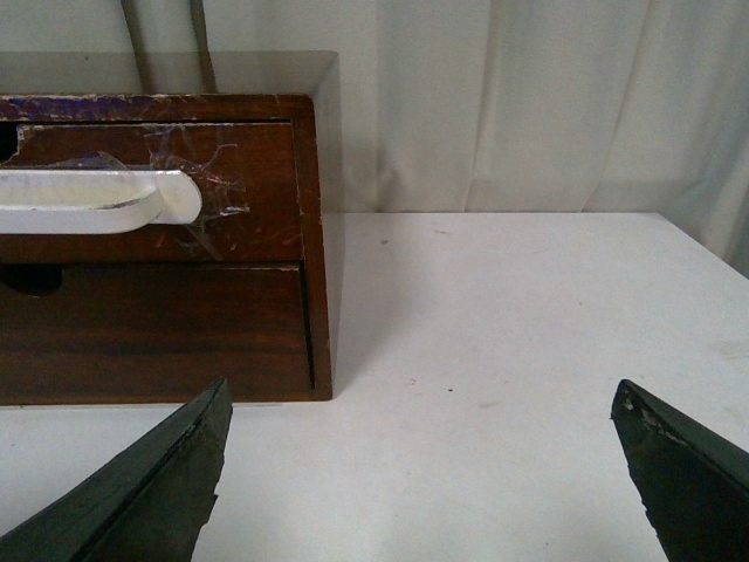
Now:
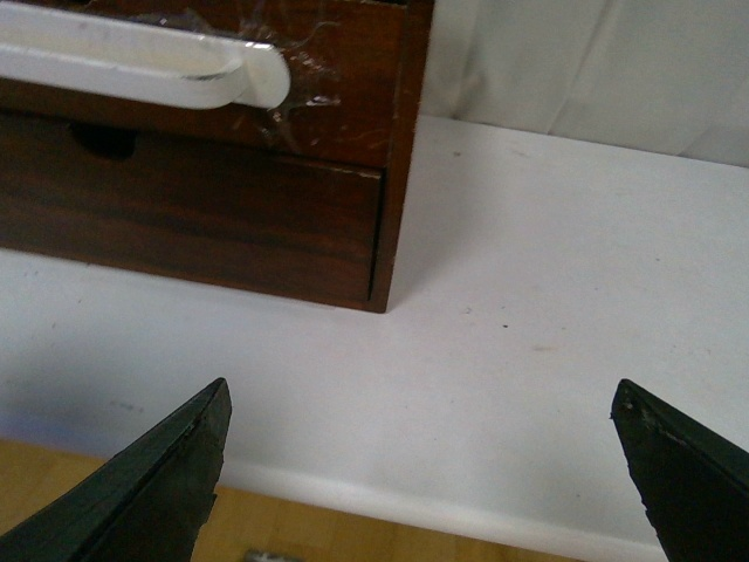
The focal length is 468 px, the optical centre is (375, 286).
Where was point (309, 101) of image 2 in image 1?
[222, 212]
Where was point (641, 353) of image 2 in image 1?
[582, 391]
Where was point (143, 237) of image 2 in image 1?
[78, 366]
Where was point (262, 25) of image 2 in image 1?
[170, 155]
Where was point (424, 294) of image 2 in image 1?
[369, 374]
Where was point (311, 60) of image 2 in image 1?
[218, 177]
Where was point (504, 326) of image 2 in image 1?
[450, 390]
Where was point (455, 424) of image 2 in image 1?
[416, 496]
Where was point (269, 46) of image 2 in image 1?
[178, 171]
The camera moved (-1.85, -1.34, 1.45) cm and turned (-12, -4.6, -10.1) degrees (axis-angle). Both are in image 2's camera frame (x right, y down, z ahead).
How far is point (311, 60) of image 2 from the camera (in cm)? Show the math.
Same point in image 1: (218, 177)
Lens distortion: small
Corrected for the turn = (218, 177) rotated by (12, 4.6, 10.1) degrees = (279, 46)
Parallax in x = 279 - 311 = -32 px
Pixels from centre = 279 - 375 = -96 px
Depth = (focal length · move right - pixels from centre · move ahead) / parallax = (468 · (-1.85) - (-96) · 1.45) / (-32) = (-865.8 - (-139.2)) / (-32) = -726.6 / (-32) = 22.7 cm
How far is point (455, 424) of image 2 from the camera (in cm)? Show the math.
Same point in image 1: (416, 496)
Lens distortion: small
Corrected for the turn = (416, 496) rotated by (12, 4.6, 10.1) degrees = (423, 395)
Parallax in x = 423 - 455 = -32 px
Pixels from centre = 423 - 375 = 48 px
Depth = (focal length · move right - pixels from centre · move ahead) / parallax = (468 · (-1.85) - 48 · 1.45) / (-32) = (-865.8 - 69.6) / (-32) = -935.4 / (-32) = 29.2 cm
